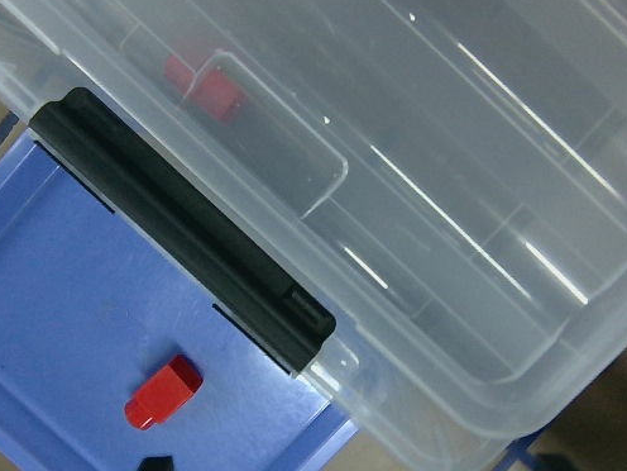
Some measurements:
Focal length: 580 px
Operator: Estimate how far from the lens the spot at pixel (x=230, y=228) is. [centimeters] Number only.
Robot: 28.9
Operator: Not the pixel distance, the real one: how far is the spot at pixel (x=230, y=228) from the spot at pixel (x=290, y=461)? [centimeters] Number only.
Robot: 24.6
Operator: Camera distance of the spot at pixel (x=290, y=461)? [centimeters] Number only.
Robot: 45.5
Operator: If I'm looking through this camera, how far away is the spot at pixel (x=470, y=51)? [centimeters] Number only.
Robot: 44.0
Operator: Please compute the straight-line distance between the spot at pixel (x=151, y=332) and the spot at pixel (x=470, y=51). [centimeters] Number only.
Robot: 32.7
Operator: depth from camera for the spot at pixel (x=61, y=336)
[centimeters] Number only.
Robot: 46.3
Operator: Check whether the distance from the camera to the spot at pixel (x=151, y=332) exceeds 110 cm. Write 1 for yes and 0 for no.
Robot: 0
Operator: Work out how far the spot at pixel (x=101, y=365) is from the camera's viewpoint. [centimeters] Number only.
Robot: 46.4
